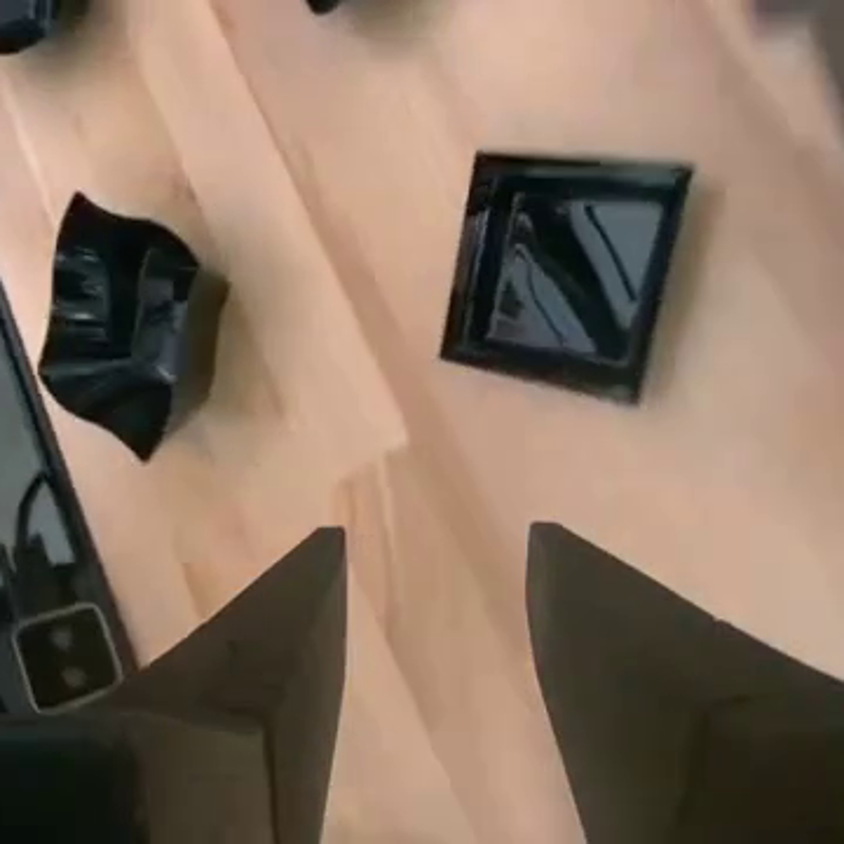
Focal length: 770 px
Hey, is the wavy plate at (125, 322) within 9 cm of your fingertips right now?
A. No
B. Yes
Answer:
A
